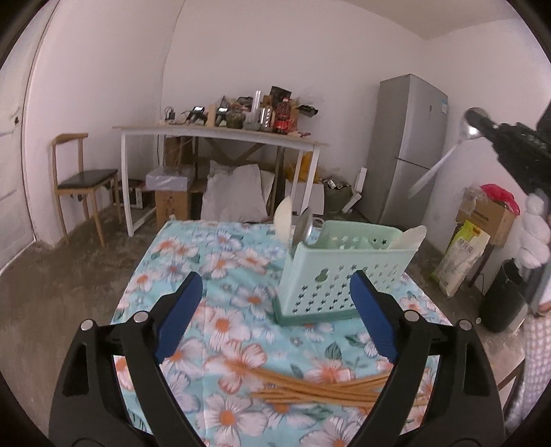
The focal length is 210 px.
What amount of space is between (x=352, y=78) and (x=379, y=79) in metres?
0.358

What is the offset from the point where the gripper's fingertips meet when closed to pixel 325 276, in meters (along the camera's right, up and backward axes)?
(0.058, -0.033, -0.110)

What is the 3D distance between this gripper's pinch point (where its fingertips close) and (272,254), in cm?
29.0

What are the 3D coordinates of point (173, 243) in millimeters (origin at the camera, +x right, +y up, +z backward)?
(-214, -51, -402)

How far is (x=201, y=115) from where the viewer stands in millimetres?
1343

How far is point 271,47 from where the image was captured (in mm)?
1749

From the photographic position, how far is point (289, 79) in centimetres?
189.9

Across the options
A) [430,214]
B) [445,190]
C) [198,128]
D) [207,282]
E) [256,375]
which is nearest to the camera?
[256,375]

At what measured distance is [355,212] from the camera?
7.661ft

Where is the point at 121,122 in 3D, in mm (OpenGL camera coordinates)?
(-1432, 884, -1405)

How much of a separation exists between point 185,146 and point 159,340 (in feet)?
6.512

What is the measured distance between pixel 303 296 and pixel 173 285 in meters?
0.196

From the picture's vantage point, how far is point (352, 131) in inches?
83.90

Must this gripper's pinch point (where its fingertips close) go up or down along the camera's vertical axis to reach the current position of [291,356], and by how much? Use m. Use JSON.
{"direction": "down", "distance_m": 0.127}

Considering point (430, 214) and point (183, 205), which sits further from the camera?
point (430, 214)

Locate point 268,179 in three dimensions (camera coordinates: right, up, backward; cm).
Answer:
(-6.3, 30.9, -163.2)

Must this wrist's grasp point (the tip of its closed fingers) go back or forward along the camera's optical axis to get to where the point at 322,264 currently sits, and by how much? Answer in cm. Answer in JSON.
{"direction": "forward", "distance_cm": 9.7}

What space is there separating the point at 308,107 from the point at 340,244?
197.2cm

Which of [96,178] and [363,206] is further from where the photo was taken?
[363,206]

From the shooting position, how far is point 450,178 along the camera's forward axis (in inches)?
64.13

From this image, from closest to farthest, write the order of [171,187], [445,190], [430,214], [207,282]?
[207,282]
[171,187]
[445,190]
[430,214]

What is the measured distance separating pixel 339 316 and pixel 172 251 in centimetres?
31.9

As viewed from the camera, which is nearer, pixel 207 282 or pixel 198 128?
pixel 207 282

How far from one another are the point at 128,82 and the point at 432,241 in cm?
349.6

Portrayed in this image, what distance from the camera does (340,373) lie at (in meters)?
0.197

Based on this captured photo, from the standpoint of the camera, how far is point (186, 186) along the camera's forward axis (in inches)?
48.36

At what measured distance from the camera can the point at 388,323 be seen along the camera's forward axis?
6.4cm
